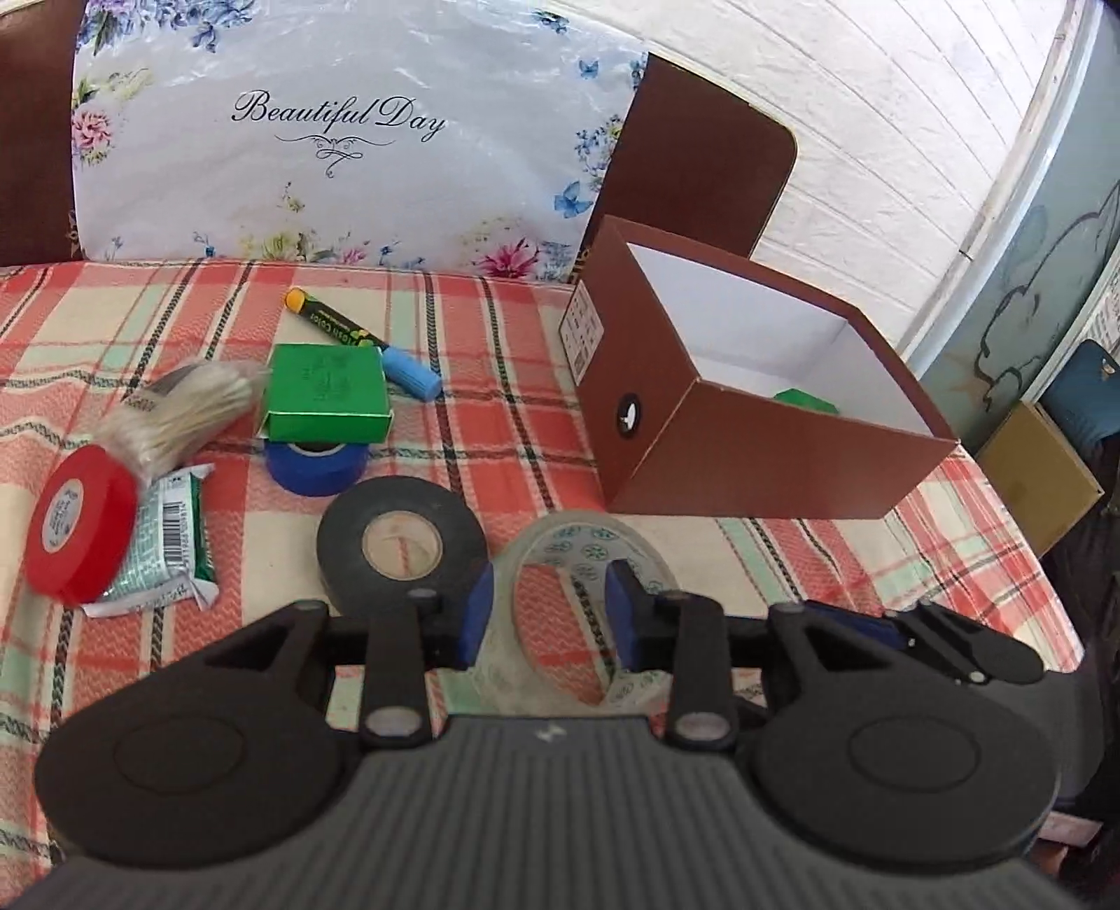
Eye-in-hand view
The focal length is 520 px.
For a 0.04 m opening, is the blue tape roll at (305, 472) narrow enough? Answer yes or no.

Yes.

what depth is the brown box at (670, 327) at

0.247 m.

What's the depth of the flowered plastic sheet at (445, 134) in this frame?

0.351 m.

